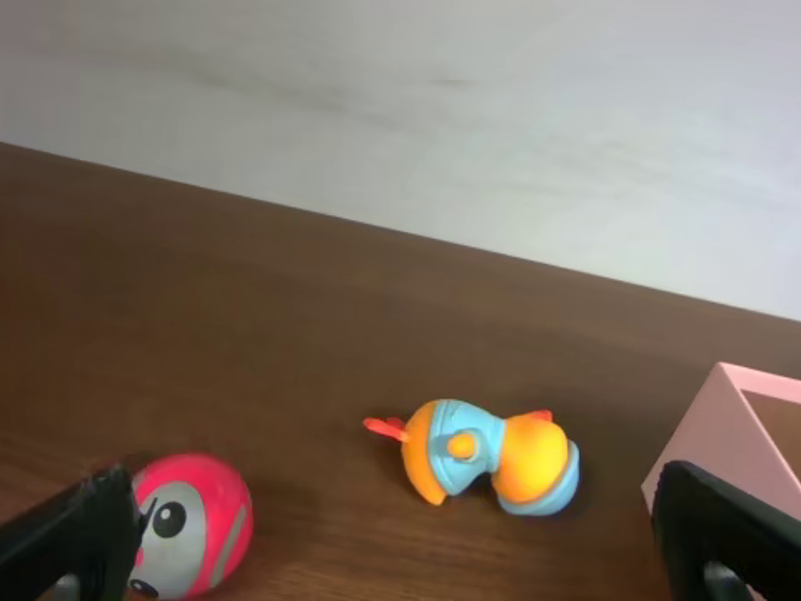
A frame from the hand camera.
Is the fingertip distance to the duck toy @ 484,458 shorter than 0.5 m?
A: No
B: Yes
B
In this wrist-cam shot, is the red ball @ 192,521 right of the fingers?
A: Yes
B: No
B
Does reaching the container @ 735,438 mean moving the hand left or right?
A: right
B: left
A
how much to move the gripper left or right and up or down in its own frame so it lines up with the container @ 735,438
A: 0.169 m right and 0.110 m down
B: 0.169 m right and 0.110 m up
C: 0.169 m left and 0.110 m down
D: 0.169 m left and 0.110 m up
A
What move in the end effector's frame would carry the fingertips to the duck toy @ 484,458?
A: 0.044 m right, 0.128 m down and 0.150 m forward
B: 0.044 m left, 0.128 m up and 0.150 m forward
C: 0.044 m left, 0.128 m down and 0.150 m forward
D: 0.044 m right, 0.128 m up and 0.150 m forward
A
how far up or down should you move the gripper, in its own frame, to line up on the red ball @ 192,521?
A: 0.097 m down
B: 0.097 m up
A
